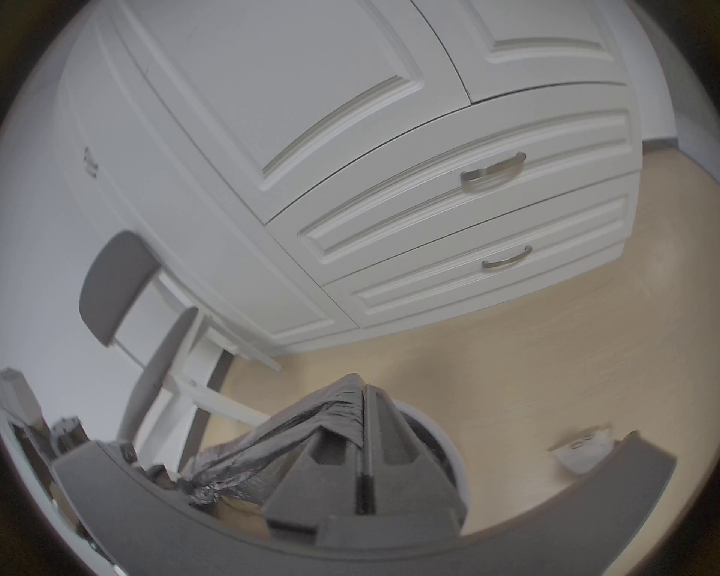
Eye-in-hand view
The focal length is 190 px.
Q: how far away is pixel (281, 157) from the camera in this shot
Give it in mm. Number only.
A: 256
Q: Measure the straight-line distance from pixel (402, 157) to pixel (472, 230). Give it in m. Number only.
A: 0.174
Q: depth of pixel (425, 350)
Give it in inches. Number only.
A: 19.1
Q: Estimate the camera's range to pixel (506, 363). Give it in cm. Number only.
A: 34.5
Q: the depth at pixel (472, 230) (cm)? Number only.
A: 30.5
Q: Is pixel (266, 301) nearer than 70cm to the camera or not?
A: yes
